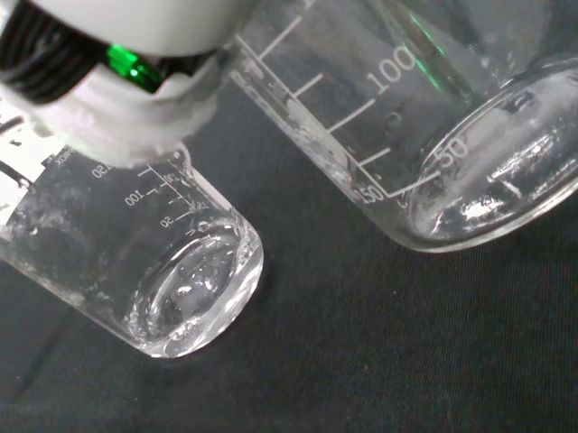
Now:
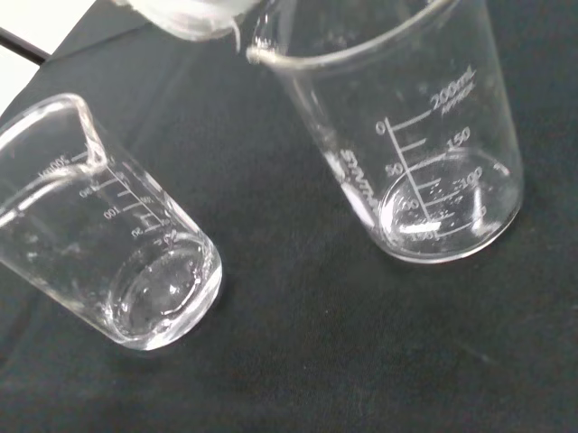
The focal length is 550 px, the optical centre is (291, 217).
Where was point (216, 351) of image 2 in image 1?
[253, 354]
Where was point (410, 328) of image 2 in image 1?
[517, 302]
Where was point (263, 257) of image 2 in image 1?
[312, 237]
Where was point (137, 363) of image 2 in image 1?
[163, 376]
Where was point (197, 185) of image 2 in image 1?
[240, 172]
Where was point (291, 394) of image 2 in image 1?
[348, 405]
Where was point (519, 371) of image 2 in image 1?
out of view
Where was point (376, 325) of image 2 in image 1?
[465, 302]
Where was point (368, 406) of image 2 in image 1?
[460, 417]
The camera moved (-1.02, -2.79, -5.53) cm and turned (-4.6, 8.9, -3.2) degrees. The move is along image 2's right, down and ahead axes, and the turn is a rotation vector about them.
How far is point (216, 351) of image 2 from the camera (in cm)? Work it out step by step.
In image 1: (253, 354)
Lens distortion: small
Corrected for the turn = (253, 354) rotated by (4.6, -8.9, 3.2) degrees = (160, 306)
Parallax in x = 160 - 216 = -56 px
Pixels from centre = 160 - 291 = -131 px
Depth = (focal length * move right - pixels from centre * move ahead) / parallax = (550 * (-1.02) - (-131) * (-5.53)) / (-56) = (-561 - 724.43) / (-56) = -1285.43 / (-56) = 23.0 cm
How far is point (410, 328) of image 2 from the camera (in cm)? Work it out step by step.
In image 1: (517, 302)
Lens distortion: small
Corrected for the turn = (517, 302) rotated by (4.6, -8.9, 3.2) degrees = (417, 264)
Parallax in y = 264 - 328 = -64 px
Pixels from centre = 264 - 217 = 47 px
Depth = (focal length * move down - pixels from centre * move ahead) / parallax = (550 * (-2.79) - 47 * (-5.53)) / (-64) = (-1534.5 - (-259.91)) / (-64) = -1274.59 / (-64) = 19.9 cm
